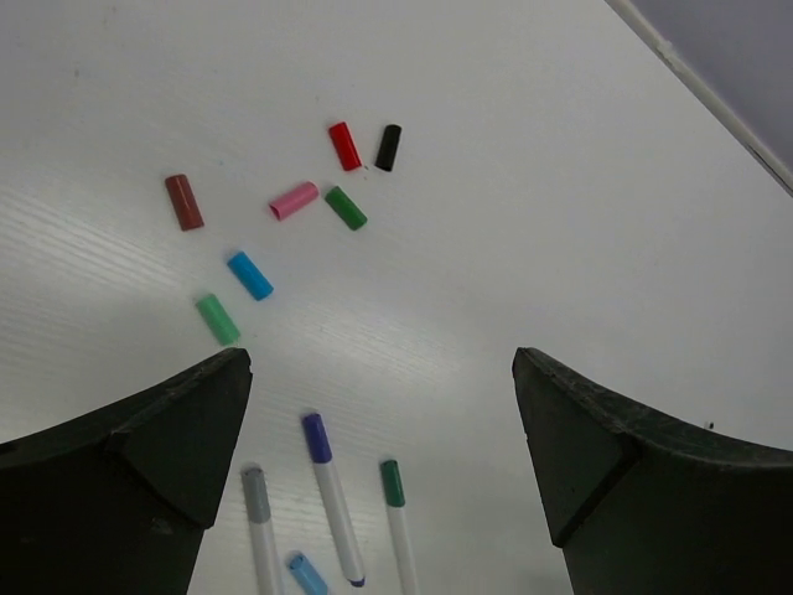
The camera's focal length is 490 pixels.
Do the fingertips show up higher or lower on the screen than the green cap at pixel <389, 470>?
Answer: higher
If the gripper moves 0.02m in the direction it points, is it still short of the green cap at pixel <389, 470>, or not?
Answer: yes
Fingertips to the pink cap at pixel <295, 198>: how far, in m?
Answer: 0.181m
